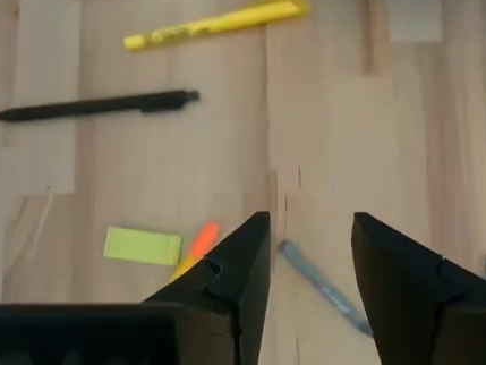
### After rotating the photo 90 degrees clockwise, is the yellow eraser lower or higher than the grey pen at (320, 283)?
Higher.

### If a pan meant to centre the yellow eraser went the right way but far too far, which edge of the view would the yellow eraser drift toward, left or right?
Right.

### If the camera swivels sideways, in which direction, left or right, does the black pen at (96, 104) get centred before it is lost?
Left.

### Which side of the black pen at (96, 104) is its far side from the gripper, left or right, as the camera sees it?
Left.

